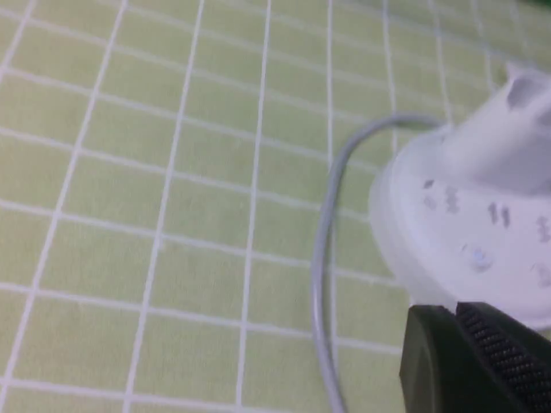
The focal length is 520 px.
**Is the camera closer to point column 514, row 283 than to point column 197, row 367?**
no

**Is the camera closer to point column 284, row 32 than to point column 193, row 67?**
no

**Is the camera closer to point column 442, row 181 than to point column 353, row 32?**
yes

**What is the true 3D distance from point column 197, row 367 to point column 357, row 19? I need it in centimetres. Digits only.**
31.8

